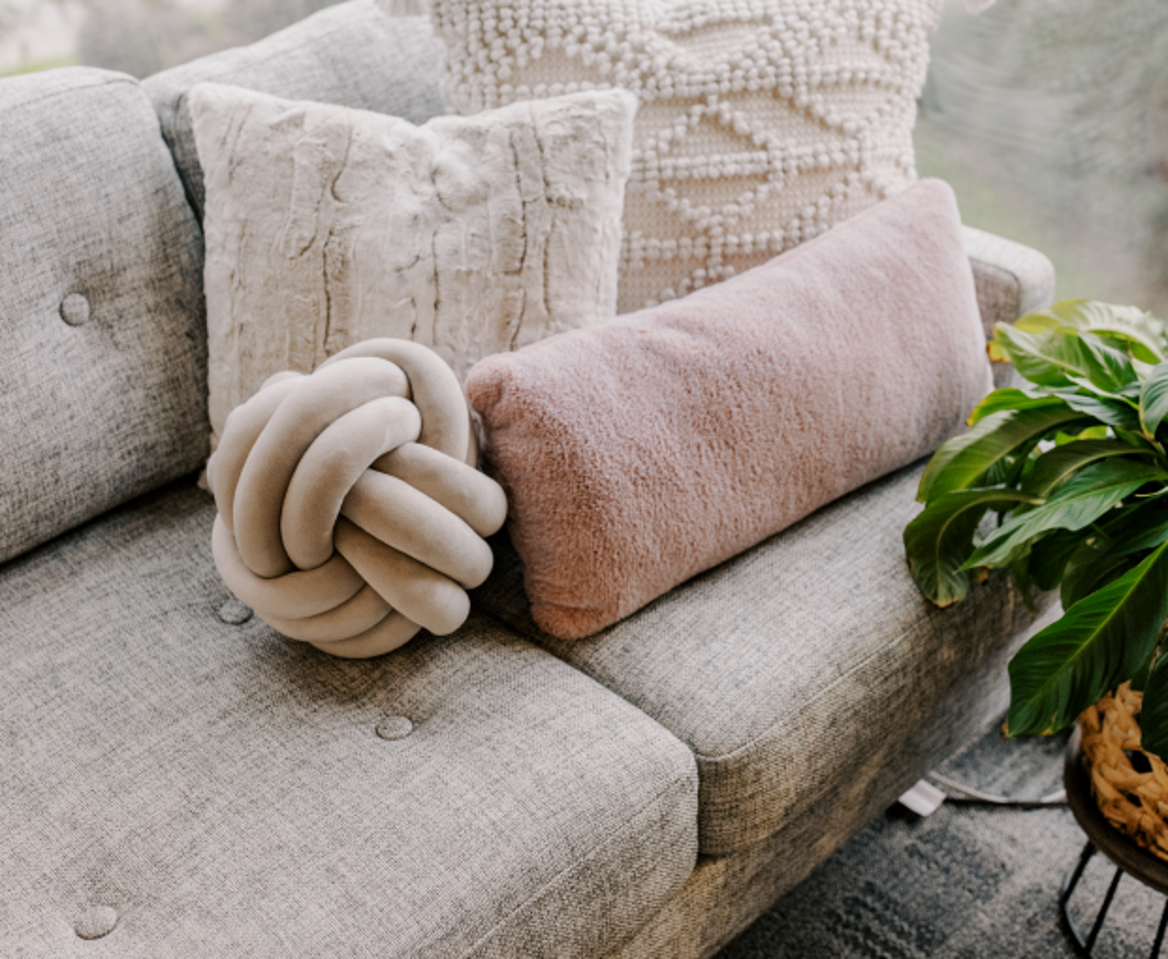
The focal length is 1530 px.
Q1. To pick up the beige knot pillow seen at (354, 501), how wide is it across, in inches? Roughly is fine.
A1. Around 11 inches, I'd say.

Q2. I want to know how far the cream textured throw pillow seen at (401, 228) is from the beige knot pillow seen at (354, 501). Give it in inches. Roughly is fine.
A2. About 12 inches.

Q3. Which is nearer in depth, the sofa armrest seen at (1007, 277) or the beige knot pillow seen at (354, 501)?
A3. The beige knot pillow is closer.

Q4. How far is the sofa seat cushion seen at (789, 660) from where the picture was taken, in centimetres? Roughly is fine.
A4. It's about 139 centimetres away.

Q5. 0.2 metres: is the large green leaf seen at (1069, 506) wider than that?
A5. no

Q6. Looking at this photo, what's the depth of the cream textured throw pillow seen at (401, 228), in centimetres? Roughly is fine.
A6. 147 centimetres.

